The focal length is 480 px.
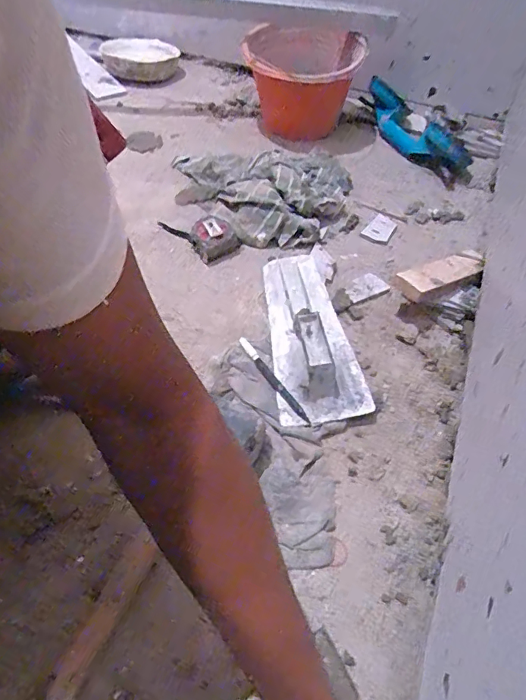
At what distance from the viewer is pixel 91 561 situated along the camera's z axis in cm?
46.9

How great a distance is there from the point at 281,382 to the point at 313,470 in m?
0.122

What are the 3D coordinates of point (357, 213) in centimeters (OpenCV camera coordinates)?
(16.9, -24.5, 85.4)

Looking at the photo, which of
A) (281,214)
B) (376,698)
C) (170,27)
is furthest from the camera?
(170,27)

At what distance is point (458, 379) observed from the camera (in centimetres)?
62.2

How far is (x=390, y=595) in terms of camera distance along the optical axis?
46.2cm

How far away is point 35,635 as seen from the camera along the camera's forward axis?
43.1 cm

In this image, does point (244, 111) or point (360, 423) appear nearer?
point (360, 423)

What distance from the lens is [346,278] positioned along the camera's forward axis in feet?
2.431

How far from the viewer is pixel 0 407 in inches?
19.67

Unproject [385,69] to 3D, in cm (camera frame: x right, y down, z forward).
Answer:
(29.8, -68.6, 116.8)

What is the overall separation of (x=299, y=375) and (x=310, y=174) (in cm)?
42.1

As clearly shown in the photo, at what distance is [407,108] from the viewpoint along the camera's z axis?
1.029 metres

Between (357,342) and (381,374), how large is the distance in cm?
5.8

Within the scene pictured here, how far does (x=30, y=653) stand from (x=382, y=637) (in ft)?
1.033

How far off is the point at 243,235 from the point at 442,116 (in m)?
0.491

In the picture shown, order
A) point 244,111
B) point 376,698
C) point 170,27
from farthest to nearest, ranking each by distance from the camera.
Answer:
point 170,27
point 244,111
point 376,698

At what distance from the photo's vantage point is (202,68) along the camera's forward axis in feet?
3.877

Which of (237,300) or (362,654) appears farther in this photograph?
(237,300)

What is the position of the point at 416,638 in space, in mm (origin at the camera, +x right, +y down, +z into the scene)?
(140, 262, 434)

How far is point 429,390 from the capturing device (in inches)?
24.06

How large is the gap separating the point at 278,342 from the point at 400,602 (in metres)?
0.332

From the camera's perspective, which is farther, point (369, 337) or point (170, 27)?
point (170, 27)
